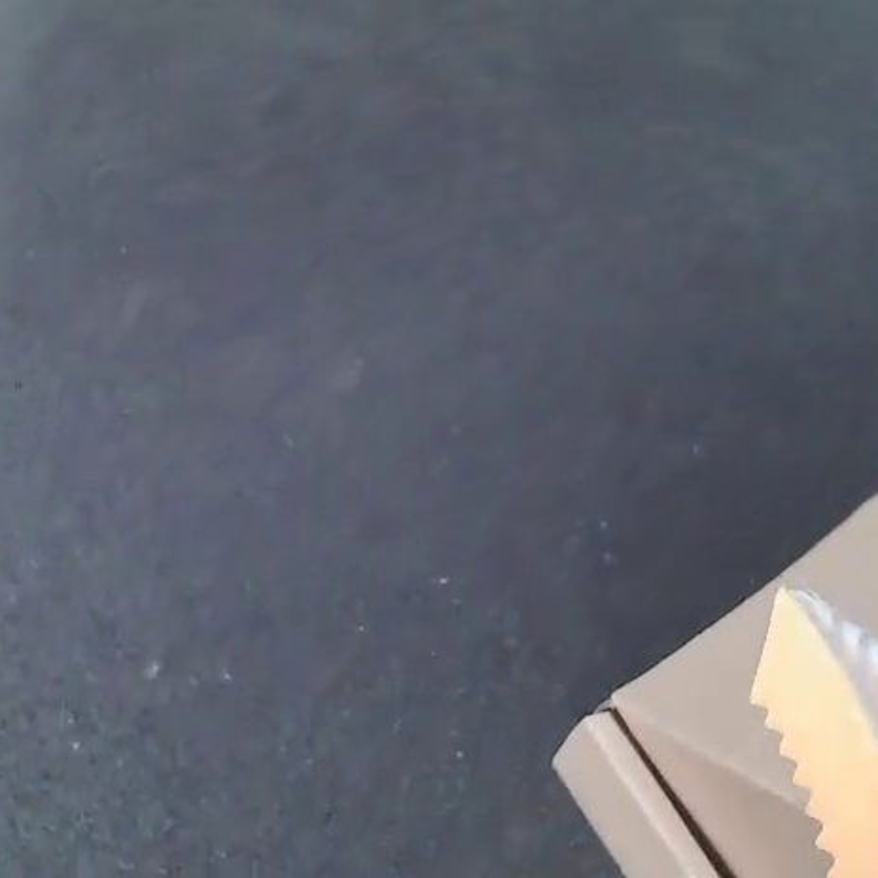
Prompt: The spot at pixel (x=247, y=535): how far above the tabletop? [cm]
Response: Approximately 0.0 cm.

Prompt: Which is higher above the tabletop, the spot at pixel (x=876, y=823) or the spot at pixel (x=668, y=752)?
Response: The spot at pixel (x=876, y=823).

